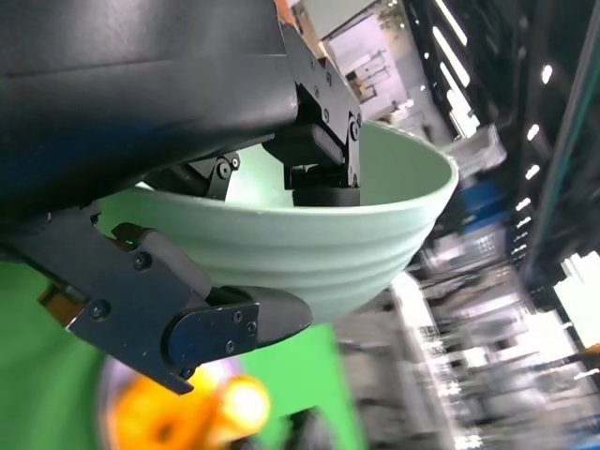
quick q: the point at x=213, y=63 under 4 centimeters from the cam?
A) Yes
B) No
B)
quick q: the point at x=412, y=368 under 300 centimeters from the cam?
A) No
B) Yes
B)
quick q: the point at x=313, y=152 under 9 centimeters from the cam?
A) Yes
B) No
B)
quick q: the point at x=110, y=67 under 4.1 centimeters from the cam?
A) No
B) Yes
A)
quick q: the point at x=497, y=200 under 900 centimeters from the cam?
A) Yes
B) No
A)
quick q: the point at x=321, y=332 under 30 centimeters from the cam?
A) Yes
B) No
B)
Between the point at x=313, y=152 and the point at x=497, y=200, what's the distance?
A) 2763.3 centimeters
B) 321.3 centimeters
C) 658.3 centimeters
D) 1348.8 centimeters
C)
